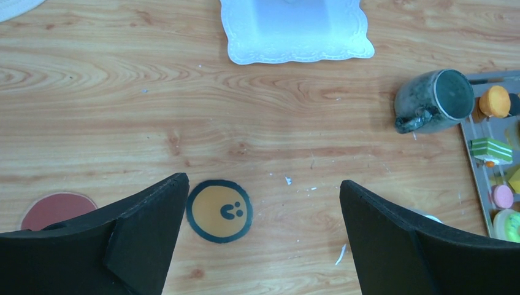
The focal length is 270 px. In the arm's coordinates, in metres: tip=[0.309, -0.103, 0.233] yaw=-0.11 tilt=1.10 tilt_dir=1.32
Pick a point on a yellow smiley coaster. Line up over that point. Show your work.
Yellow smiley coaster: at (219, 208)
Going straight down, the gripper lands at: (220, 196)
Gap right in the picture ≈ -0.001 m
Gap up in the picture ≈ -0.017 m
Picture right, in the arm's axes = (cos(yaw), sin(yaw)) = (cos(-0.11), sin(-0.11)) = (0.994, -0.110)
Picture up, in the arm's axes = (-sin(yaw), cos(yaw)) = (0.110, 0.994)
Move = gap right × picture right + gap up × picture up = -0.001 × (0.994, -0.110) + (-0.017) × (0.110, 0.994) = (-0.003, -0.017) m
New position = tip + move = (0.309, -0.103) + (-0.003, -0.017) = (0.306, -0.120) m
Distance to move = √((-0.003)² + (-0.017)²) = 0.017 m
Already lined up (within 0.02 m)? 0.017 < 0.02, so yes
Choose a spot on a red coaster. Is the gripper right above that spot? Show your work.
Red coaster: at (60, 206)
Going straight down, the gripper lands at: (220, 196)
Gap right in the picture ≈ -0.186 m
Gap up in the picture ≈ -0.018 m
Picture right, in the arm's axes = (cos(yaw), sin(yaw)) = (cos(-0.11), sin(-0.11)) = (0.994, -0.110)
Picture up, in the arm's axes = (-sin(yaw), cos(yaw)) = (0.110, 0.994)
Move = gap right × picture right + gap up × picture up = -0.186 × (0.994, -0.110) + (-0.018) × (0.110, 0.994) = (-0.187, 0.003) m
New position = tip + move = (0.309, -0.103) + (-0.187, 0.003) = (0.122, -0.100) m
Distance to move = √((-0.187)² + 0.003²) = 0.187 m
Lined up (within 0.02 m)? 0.187 ≥ 0.02, so no
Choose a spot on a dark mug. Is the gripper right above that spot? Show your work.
Dark mug: at (434, 104)
Going straight down, the gripper lands at: (220, 196)
Gap right in the picture ≈ 0.289 m
Gap up in the picture ≈ 0.136 m
Picture right, in the arm's axes = (cos(yaw), sin(yaw)) = (cos(-0.11), sin(-0.11)) = (0.994, -0.110)
Picture up, in the arm's axes = (-sin(yaw), cos(yaw)) = (0.110, 0.994)
Move = gap right × picture right + gap up × picture up = 0.289 × (0.994, -0.110) + 0.136 × (0.110, 0.994) = (0.302, 0.103) m
New position = tip + move = (0.309, -0.103) + (0.302, 0.103) = (0.611, 0.000) m
Distance to move = √(0.302² + 0.103²) = 0.319 m
Lined up (within 0.02 m)? 0.319 ≥ 0.02, so no
